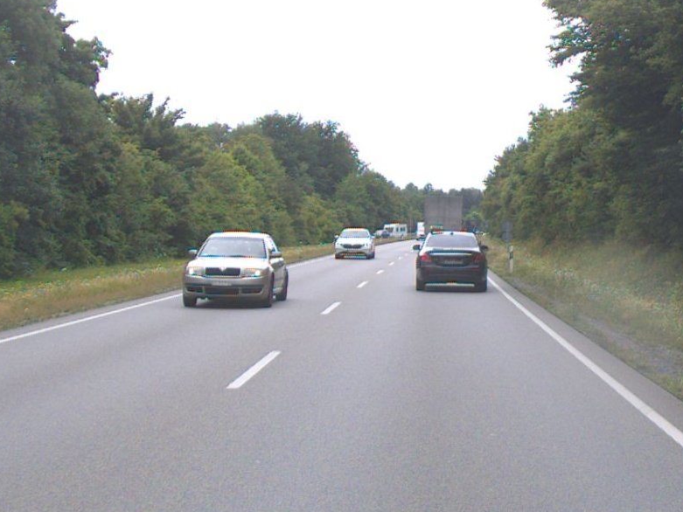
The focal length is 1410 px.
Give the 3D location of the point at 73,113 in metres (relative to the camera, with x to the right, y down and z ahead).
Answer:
(-11.91, -6.13, 64.27)

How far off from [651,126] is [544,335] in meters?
17.4

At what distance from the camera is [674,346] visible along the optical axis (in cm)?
1991

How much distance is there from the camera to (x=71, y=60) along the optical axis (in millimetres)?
69366

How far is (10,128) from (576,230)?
32.3 meters

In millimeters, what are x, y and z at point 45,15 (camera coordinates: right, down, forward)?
(-13232, -10368, 64679)

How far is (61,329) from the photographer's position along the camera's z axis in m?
21.9

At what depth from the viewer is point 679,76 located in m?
33.0

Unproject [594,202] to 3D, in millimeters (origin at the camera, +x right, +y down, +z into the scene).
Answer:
(11258, -2297, 62192)

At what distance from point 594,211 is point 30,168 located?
24.2 meters

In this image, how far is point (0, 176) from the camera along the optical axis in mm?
49025

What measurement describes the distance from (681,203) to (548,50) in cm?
631

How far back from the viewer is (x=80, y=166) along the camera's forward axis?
63.6 metres

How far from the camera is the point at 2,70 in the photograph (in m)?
53.1

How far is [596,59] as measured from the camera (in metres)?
37.6

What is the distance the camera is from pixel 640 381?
570 inches
